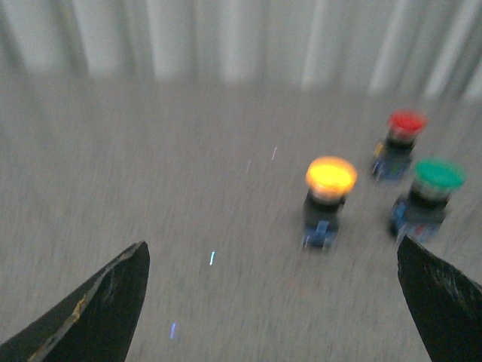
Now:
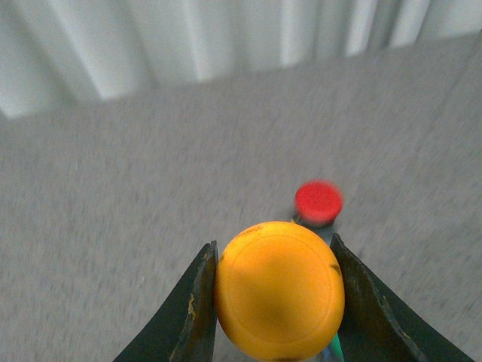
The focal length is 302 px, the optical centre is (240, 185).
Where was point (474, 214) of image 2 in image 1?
out of view
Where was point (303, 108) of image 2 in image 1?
[386, 111]
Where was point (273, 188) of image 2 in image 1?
[359, 144]
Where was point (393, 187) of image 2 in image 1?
[462, 162]
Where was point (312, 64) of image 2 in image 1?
[396, 92]
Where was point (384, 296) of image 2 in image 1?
on the gripper
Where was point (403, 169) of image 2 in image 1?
[471, 155]
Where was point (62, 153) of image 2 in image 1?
[195, 99]
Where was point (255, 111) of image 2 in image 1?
[347, 106]
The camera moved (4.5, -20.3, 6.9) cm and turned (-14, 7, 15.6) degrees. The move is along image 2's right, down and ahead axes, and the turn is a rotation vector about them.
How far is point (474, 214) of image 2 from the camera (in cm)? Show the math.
Same point in image 1: out of view, so can't triangulate
Depth by eye: about 30.5 cm
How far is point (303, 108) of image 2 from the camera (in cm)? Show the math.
Same point in image 1: (386, 111)
Lens distortion: small
Corrected for the turn = (386, 111) rotated by (14, -7, -15.6) degrees = (320, -3)
Shift in y = -3 - 108 = -111 px
Pixels from centre = -3 - 185 = -188 px
Depth = (focal length * move down - pixels from centre * move ahead) / shift = (302 * (-20.3) - (-188) * 6.9) / (-111) = (-6130.6 - (-1297.2)) / (-111) = -4833.4 / (-111) = 43.5 cm
